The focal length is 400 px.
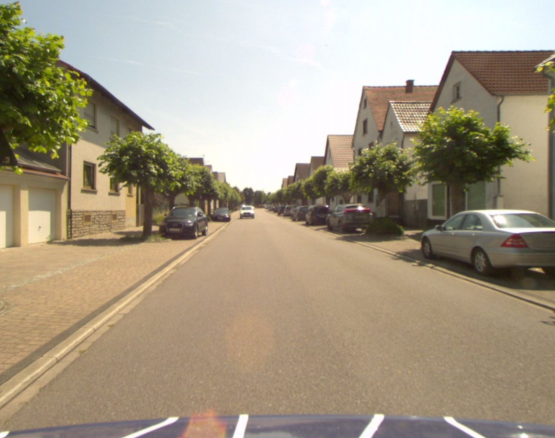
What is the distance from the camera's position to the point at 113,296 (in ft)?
24.3

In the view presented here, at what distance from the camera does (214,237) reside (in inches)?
852

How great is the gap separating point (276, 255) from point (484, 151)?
7.23m

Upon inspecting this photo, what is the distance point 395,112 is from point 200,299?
83.2 ft

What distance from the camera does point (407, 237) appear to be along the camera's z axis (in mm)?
20103

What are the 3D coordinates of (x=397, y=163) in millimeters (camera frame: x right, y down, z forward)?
(5831, -2774, 20585)

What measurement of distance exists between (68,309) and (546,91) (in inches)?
758

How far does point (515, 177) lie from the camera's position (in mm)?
17537

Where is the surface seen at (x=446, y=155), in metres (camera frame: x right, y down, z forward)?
(5.18, -1.98, 12.99)

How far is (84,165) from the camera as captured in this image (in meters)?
18.4

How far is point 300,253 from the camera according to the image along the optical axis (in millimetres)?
13691

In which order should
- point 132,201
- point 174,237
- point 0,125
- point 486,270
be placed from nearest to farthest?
point 0,125 → point 486,270 → point 174,237 → point 132,201

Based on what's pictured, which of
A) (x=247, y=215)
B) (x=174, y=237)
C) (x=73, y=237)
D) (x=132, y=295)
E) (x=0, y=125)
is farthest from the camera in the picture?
(x=247, y=215)

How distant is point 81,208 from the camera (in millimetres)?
17740

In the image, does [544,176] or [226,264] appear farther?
[544,176]

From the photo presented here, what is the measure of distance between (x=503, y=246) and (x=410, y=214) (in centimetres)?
1903

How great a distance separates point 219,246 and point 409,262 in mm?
7858

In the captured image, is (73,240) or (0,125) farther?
(73,240)

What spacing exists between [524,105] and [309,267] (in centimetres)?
1294

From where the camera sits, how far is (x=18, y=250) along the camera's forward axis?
12916 mm

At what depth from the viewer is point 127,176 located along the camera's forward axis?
16.3 m

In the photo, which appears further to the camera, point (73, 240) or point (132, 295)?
point (73, 240)

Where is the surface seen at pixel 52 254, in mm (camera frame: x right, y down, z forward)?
(-7328, 1168, 12345)
